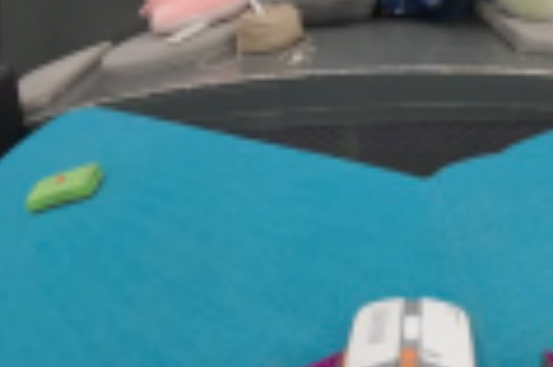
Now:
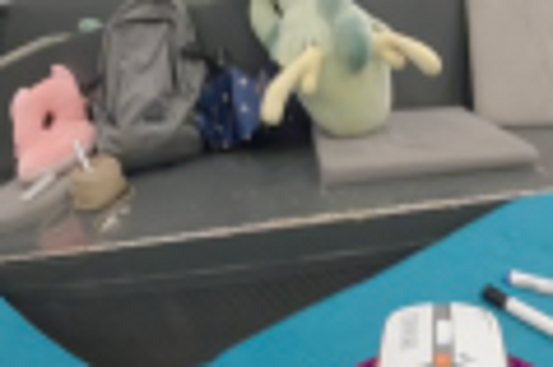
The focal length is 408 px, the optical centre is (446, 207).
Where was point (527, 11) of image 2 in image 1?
out of view
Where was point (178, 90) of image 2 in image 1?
out of view
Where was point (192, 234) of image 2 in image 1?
[413, 67]
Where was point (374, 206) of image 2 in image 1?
out of view
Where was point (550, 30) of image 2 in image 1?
out of view
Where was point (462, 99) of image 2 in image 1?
out of view
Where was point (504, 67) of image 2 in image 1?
out of view
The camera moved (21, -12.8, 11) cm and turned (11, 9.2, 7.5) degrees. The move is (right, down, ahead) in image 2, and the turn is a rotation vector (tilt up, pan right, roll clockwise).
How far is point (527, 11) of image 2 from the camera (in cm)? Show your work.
Same point in image 1: out of view, so can't triangulate
Depth by eye: about 114.3 cm
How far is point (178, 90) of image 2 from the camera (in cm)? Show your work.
Same point in image 1: out of view, so can't triangulate
Depth by eye: about 79.0 cm
